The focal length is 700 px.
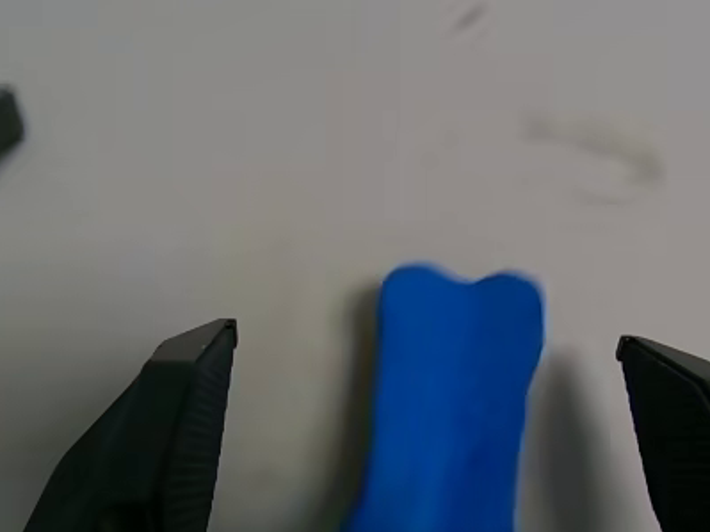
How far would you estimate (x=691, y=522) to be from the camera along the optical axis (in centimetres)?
10.0

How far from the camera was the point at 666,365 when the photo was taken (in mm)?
110

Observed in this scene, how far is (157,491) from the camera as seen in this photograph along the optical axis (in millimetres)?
77

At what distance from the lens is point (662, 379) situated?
112mm

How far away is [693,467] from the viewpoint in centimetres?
10.0

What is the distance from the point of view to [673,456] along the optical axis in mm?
107

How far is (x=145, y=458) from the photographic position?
0.08 m

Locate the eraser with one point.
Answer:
[451, 417]
